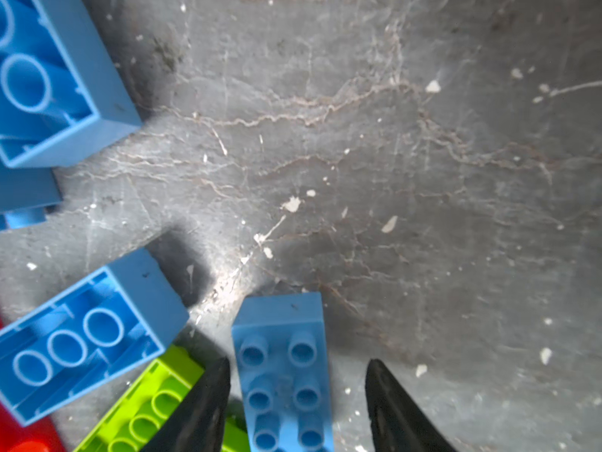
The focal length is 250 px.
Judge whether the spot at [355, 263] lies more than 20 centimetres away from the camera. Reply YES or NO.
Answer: NO
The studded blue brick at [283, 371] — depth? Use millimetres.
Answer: 86 millimetres
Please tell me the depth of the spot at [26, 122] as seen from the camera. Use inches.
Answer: 3 inches
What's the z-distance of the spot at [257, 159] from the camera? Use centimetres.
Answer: 9 centimetres
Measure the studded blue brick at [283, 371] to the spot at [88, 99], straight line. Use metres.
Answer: 0.09 metres
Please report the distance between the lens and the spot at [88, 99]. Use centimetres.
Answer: 7 centimetres
